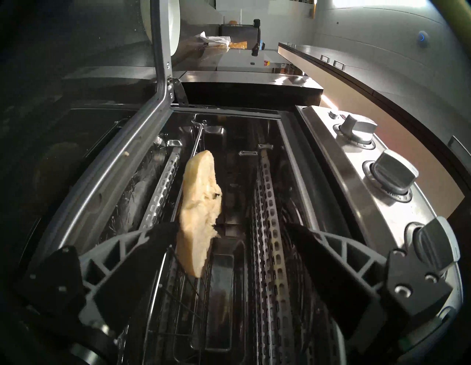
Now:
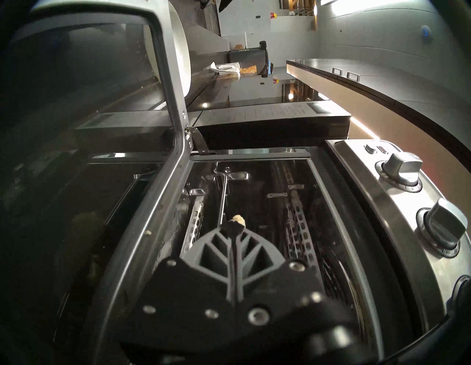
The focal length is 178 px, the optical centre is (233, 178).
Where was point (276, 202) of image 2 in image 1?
[248, 162]
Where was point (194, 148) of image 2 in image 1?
[174, 100]
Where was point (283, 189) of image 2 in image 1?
[254, 148]
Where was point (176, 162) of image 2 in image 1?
[156, 106]
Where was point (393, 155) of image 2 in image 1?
[349, 116]
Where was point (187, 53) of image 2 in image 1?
[178, 18]
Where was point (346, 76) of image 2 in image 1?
[332, 64]
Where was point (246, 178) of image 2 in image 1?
[221, 133]
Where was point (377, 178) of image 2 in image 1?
[334, 137]
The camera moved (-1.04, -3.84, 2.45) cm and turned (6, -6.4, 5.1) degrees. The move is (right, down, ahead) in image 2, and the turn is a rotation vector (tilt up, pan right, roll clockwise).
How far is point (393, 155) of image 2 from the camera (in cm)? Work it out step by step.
In image 1: (349, 116)
Lens distortion: too large to triangulate
Depth ≈ 14.3 cm
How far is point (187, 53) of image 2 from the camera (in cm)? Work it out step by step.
In image 1: (178, 18)
Lens distortion: too large to triangulate
Depth ≈ 37.4 cm
